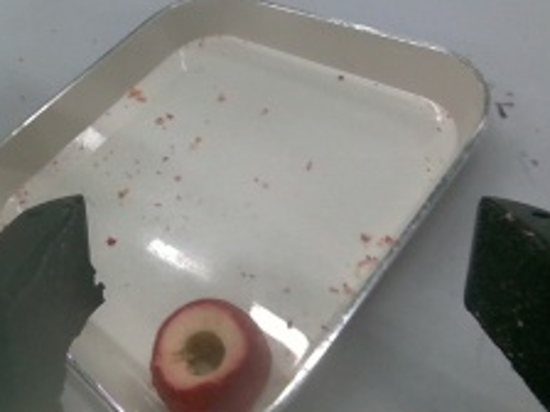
how far behind the spot at 386,182, depth-wise, is the spot at 20,165? Reply in plain English.
3.4 cm more distance.
how far behind the spot at 195,334, depth-wise, is the spot at 541,160? Reply in plain English.
3.8 cm more distance.
how far away is the spot at 72,187 from the camera in this shot
Reply in plain English.
Around 20.0 cm.
Can you estimate how far the spot at 386,182 is from the spot at 72,187? Reply in plain English.
Best guess: 11.7 cm.
